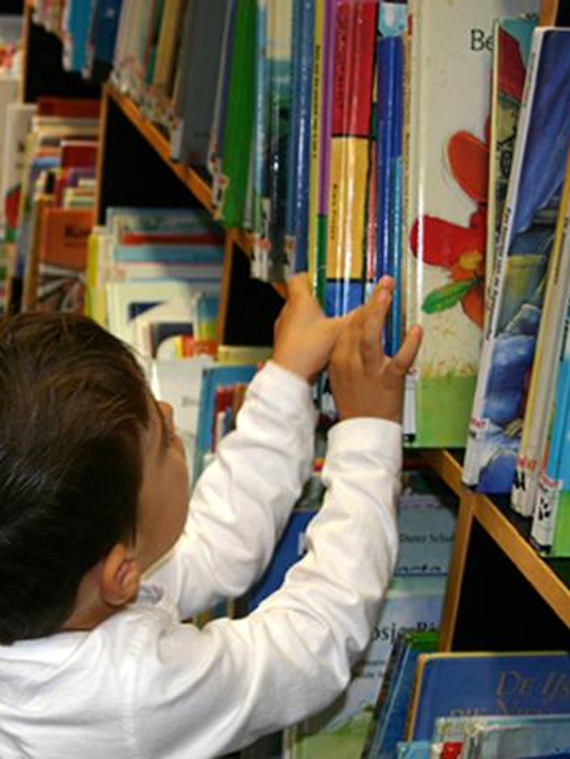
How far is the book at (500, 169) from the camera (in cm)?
130.7
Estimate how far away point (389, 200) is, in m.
1.381
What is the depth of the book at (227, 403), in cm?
181.1
